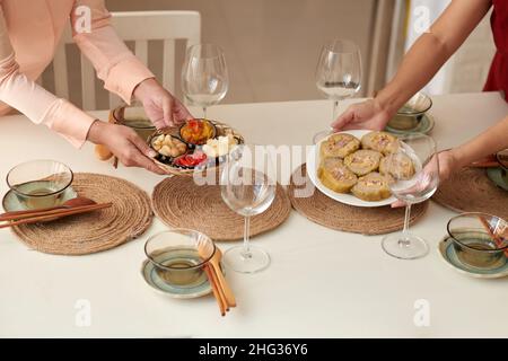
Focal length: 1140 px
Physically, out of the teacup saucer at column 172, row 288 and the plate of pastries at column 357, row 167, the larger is the plate of pastries.
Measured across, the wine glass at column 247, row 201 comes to 0.1 metres.
